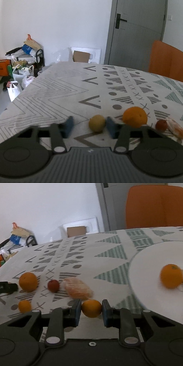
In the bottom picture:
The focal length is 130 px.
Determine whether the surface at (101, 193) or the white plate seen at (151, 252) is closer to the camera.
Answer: white plate seen at (151, 252)
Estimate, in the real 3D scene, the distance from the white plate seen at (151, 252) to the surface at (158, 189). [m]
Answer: 0.592
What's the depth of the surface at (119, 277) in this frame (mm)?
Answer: 237
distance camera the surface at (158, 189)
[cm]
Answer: 54.8
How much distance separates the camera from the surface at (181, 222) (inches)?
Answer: 21.9
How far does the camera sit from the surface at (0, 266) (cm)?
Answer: 198.0
